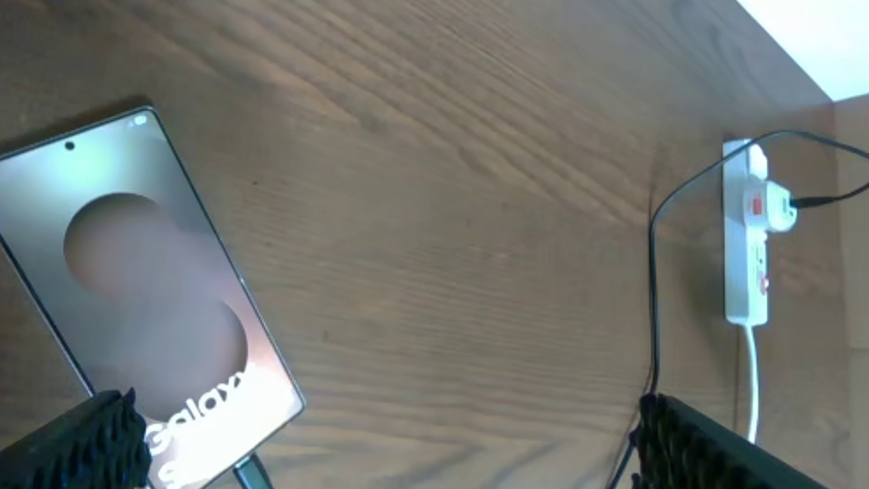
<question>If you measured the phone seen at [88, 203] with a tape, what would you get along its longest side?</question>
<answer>15.9 centimetres.</answer>
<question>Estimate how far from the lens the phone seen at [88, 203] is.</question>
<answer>23.2 centimetres.</answer>
